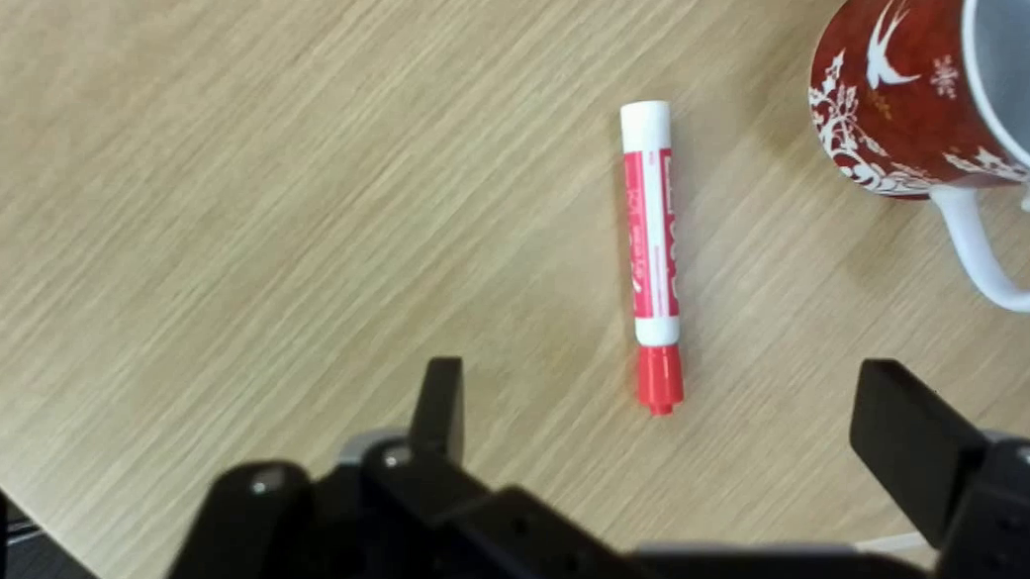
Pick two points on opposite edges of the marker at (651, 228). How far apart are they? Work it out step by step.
Real span ≈ 12.3 cm
Endpoints: (644, 101), (663, 415)
Span in pixels = √((663 - 644)² + (415 - 101)²) = 315 px
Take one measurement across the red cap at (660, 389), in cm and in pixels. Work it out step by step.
Real span ≈ 2.8 cm
Endpoints: (660, 346), (660, 415)
Span in pixels = 415 - 346 = 69 px
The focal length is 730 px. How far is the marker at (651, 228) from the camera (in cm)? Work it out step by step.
Depth = focal length × real span / span in pixels = 730 × 12.3 / 315 = 28.5 cm
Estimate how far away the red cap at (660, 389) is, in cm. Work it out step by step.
Depth = focal length × real span / span in pixels = 730 × 2.8 / 69 = 29.6 cm
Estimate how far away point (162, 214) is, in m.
0.285
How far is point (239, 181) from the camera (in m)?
0.285
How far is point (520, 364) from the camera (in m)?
0.299
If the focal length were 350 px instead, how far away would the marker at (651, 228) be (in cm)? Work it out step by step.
Depth = focal length × real span / span in pixels = 350 × 12.3 / 315 = 13.7 cm
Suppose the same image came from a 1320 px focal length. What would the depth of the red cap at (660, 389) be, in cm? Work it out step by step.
Depth = focal length × real span / span in pixels = 1320 × 2.8 / 69 = 53.6 cm
